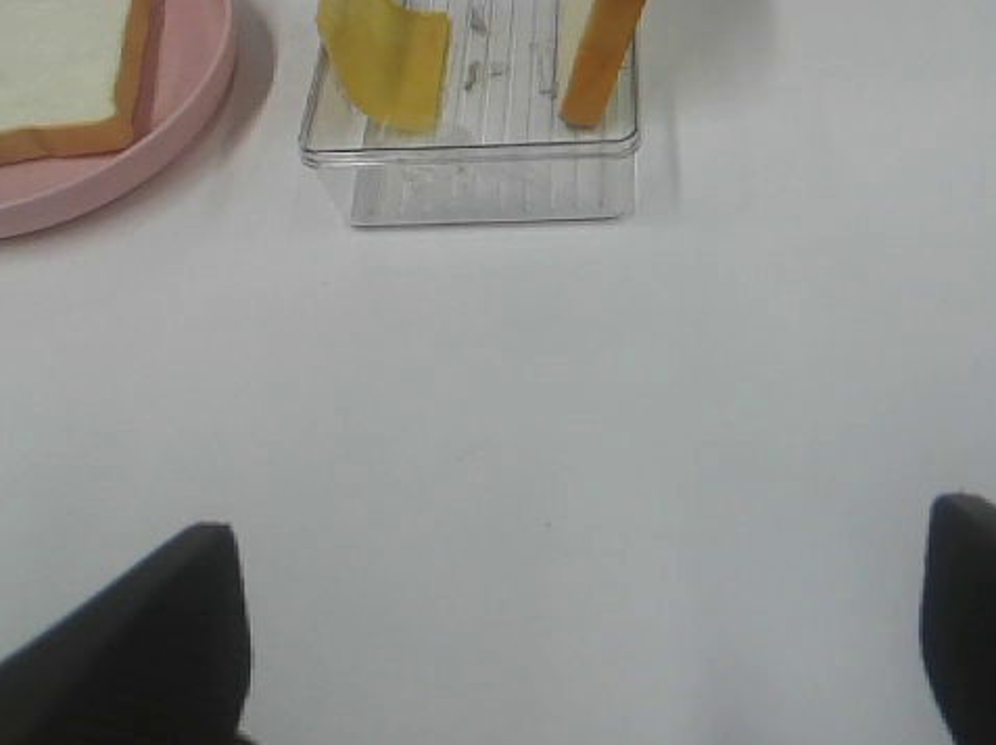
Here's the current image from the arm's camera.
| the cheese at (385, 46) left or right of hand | left |
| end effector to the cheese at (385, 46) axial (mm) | 398 |
